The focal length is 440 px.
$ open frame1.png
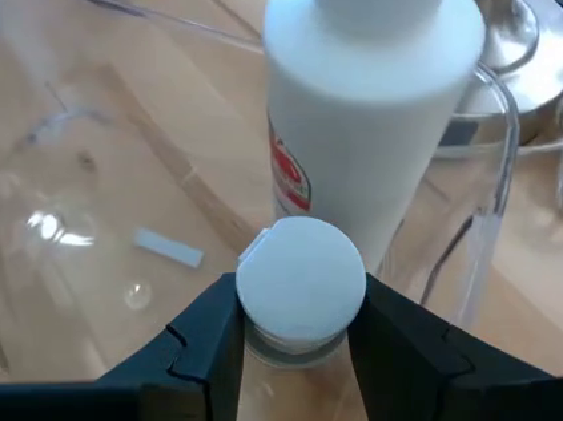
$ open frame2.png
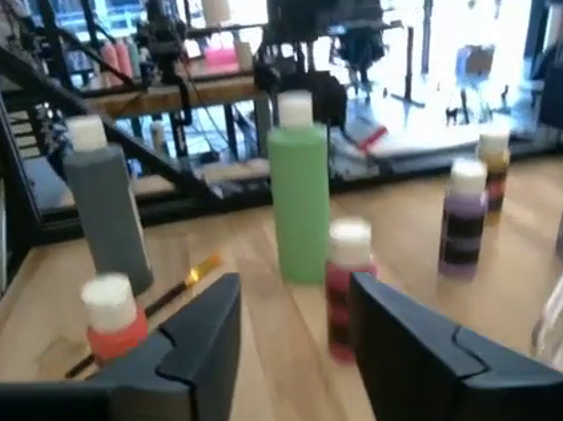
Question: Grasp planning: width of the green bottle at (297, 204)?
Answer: 5 centimeters

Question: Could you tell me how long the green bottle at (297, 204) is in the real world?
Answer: 17 centimeters

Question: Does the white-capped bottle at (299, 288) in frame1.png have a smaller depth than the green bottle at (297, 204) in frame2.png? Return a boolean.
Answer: true

